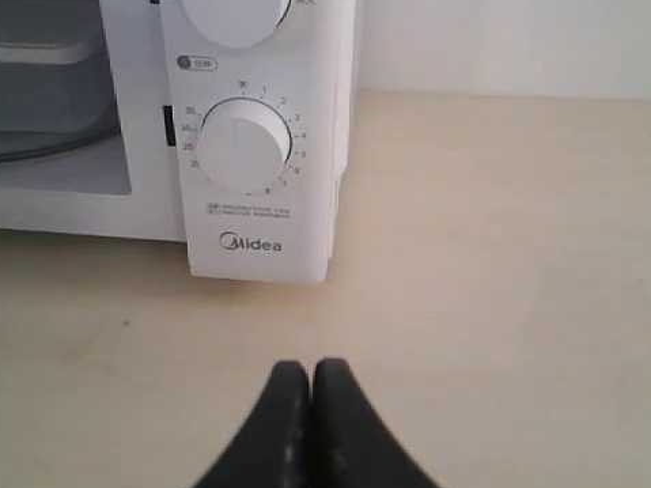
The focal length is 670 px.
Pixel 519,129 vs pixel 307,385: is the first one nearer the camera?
Nope.

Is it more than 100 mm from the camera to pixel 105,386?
Yep.

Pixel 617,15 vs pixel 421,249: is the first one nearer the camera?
Nope.

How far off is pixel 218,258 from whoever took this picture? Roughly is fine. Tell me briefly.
I'd say 394 mm.

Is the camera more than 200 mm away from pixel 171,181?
Yep.

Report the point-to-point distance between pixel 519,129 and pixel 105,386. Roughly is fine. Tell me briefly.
434 mm

